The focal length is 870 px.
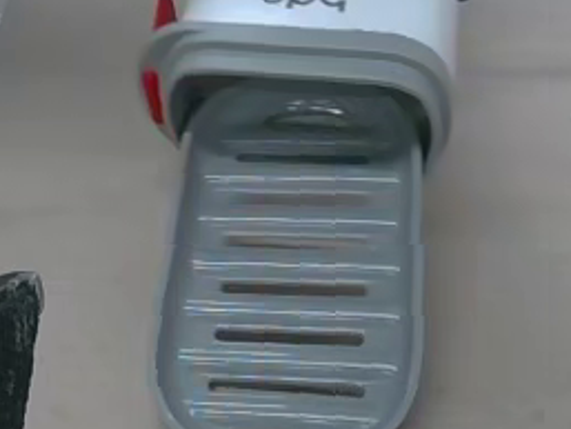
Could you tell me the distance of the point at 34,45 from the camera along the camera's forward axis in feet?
1.041

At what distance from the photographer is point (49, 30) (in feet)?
1.071

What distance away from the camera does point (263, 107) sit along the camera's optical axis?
21.0cm

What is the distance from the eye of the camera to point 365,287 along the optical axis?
0.207 m

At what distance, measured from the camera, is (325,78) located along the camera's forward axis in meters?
0.198

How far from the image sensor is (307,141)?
0.214 metres

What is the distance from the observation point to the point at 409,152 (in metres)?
0.213

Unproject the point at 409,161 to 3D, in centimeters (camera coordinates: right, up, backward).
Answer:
(3.0, 1.3, -21.3)

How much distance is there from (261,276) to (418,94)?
0.056m

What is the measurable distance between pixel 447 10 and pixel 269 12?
45 millimetres

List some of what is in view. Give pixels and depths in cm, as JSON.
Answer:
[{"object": "soap case", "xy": [323, 10], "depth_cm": 19.9}]

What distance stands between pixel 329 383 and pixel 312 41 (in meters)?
0.077

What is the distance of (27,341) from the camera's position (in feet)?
0.320

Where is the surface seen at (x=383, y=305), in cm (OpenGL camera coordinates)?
(2.3, -2.1, -20.6)

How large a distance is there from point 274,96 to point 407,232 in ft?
0.148
